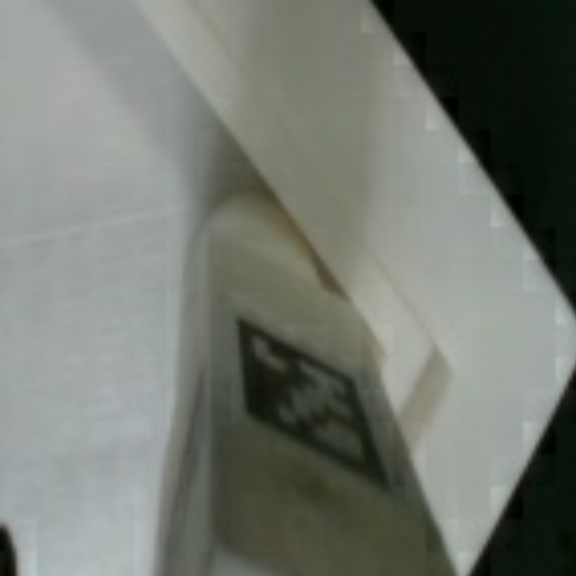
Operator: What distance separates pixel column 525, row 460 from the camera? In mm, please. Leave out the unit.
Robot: 140
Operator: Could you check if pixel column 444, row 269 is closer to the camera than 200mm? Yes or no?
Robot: yes
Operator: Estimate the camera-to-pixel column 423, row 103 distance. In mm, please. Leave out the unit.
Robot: 124
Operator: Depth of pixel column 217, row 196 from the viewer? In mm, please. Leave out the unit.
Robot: 149
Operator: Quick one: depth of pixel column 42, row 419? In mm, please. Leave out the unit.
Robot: 154
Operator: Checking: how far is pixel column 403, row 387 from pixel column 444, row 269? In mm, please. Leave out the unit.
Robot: 16
